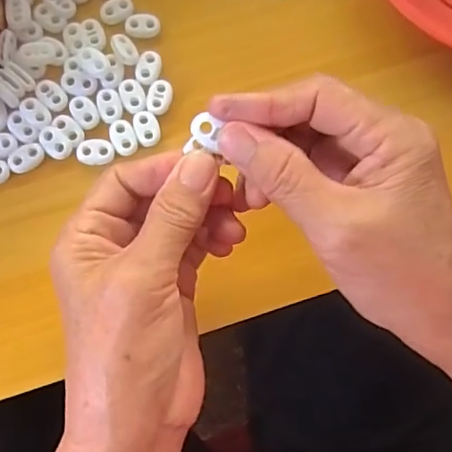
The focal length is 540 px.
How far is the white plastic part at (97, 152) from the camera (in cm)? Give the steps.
Edges: (75, 152), (115, 152)
True size ≈ 2.4 cm
Size in the image = 115 − 75 = 40 px
Distance from the camera = focal length × true size / size in the image = 540 × 2.4 / 40 = 32.4 cm
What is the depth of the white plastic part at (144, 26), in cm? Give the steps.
Edges: (124, 26), (160, 26)
True size ≈ 2.3 cm
Size in the image = 160 − 124 = 36 px
Distance from the camera = focal length × true size / size in the image = 540 × 2.3 / 36 = 34.5 cm
